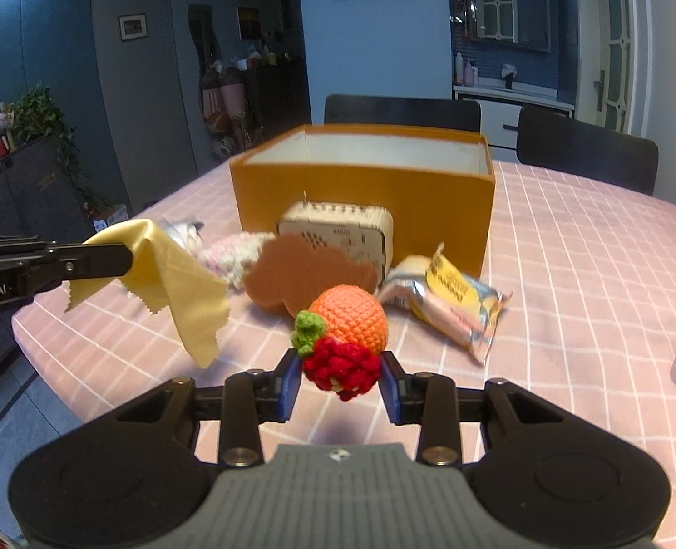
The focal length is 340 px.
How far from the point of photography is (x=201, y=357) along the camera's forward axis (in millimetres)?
224

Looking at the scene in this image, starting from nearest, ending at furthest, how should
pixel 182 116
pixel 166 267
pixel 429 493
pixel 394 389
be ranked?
1. pixel 429 493
2. pixel 394 389
3. pixel 166 267
4. pixel 182 116

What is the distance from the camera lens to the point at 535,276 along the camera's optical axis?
343 mm

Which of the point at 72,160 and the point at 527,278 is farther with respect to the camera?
the point at 72,160

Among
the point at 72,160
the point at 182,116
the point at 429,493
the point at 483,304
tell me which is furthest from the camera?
the point at 182,116

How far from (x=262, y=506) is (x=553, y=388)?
0.266m

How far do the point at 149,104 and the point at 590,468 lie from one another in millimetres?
2800

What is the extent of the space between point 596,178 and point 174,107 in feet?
9.151

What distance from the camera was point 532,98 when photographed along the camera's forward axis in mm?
1599

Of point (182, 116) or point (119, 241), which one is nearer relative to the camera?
point (119, 241)

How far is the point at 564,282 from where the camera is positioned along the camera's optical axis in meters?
0.331

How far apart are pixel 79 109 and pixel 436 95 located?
2.227 m

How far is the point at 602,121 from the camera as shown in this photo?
4.317 feet

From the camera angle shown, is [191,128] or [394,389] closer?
[394,389]

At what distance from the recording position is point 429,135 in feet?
1.522

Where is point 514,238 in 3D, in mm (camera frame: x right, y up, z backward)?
(236, 49, -412)

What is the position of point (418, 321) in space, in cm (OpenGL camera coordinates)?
(7.3, -4.3, -30.4)

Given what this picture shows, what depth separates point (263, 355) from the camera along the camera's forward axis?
11.24 inches

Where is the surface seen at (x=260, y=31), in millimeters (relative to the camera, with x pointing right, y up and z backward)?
(-849, 2637, -2930)

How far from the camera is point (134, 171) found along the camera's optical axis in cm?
208.0

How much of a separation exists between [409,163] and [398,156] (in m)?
0.020

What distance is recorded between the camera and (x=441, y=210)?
31.5 centimetres

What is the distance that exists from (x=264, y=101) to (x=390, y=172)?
3.063 m
